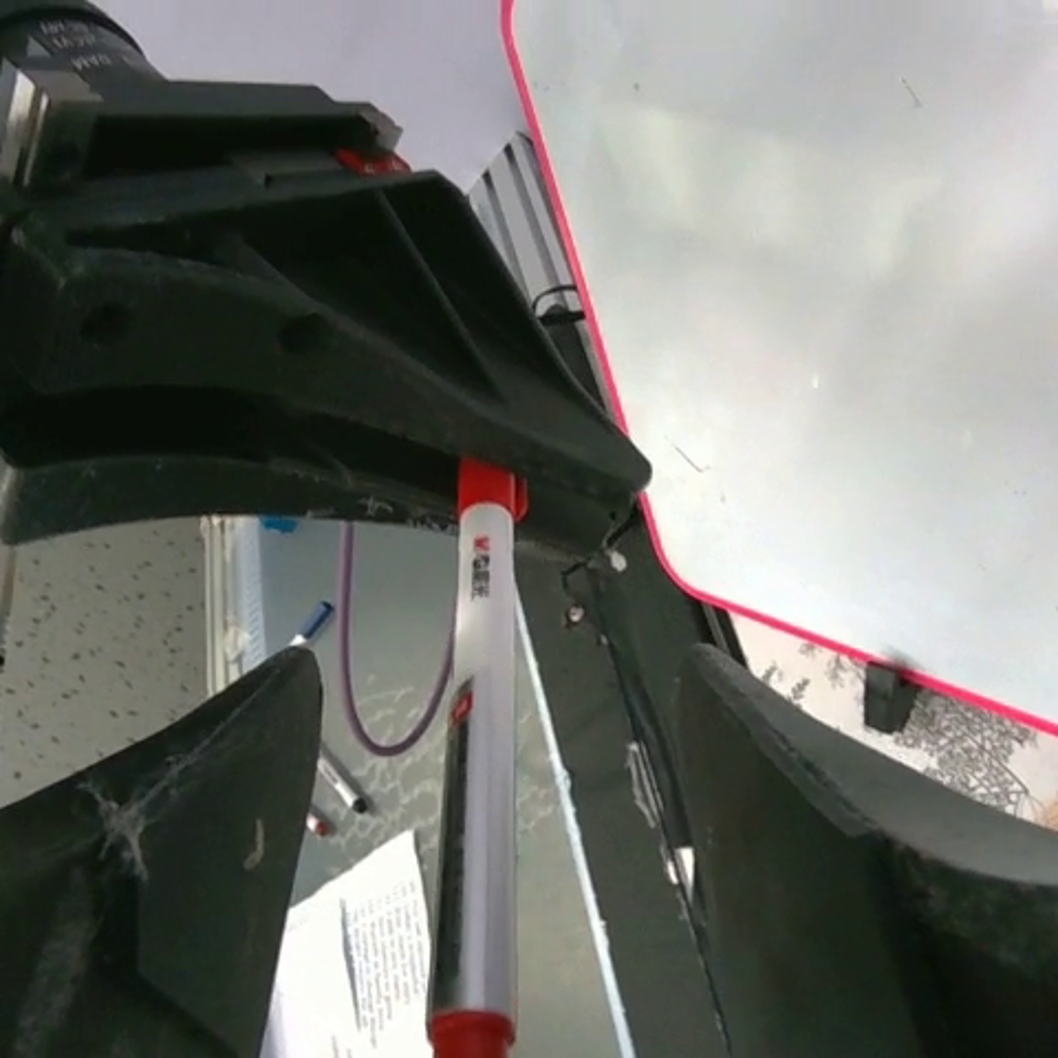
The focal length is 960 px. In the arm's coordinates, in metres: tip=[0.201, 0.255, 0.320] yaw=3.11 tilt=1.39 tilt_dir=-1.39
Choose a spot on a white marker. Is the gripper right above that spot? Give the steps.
White marker: pixel (481, 730)
Where the gripper would land: (497, 657)
Gap right in the image ≈ 0.006 m
Gap up in the image ≈ -0.014 m
Image right, in the arm's axes = (cos(yaw), sin(yaw)) = (cos(3.11), sin(3.11)) = (-1.000, 0.032)
Image up, in the arm's axes = (-sin(yaw), cos(yaw)) = (-0.032, -1.000)
Move = gap right × image right + gap up × image up = 0.006 × (-1.000, 0.032) + (-0.014) × (-0.032, -1.000) = (-0.006, 0.014) m
Target = tip + move = (0.201, 0.255) + (-0.006, 0.014) = (0.195, 0.269) m
Distance to move = √((-0.006)² + 0.014²) = 0.015 m
Lined up (within 0.02 m)? 0.015 < 0.02, so yes
